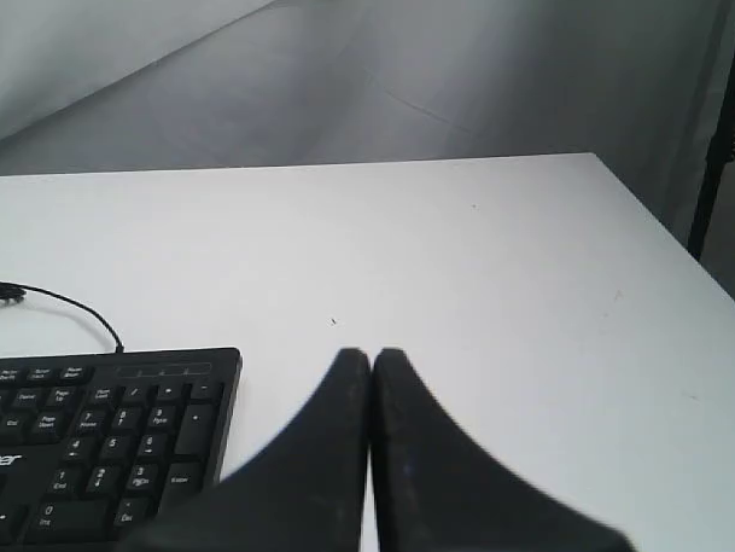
**Question:** Give an estimate of the distance between point 103,22 and point 151,163.
A: 208 millimeters
B: 101 millimeters
**Answer:** A

**Question:** Depth of point 266,289 from the viewer?
A: 480 millimeters
B: 1164 millimeters
C: 308 millimeters
D: 747 millimeters
**Answer:** A

**Question:** At what distance from the camera does point 53,534 appear?
A: 1121 millimeters
B: 559 millimeters
C: 279 millimeters
**Answer:** C

**Question:** I want to know how far point 29,349 is from the camera.
A: 3725 millimeters
B: 873 millimeters
C: 422 millimeters
D: 1803 millimeters
**Answer:** C

**Question:** Compare the depth of point 151,163 and point 266,383. Which is farther?
A: point 151,163
B: point 266,383
**Answer:** A

**Question:** How much distance separates the camera from point 602,89?
A: 430 millimeters
B: 901 millimeters
**Answer:** B

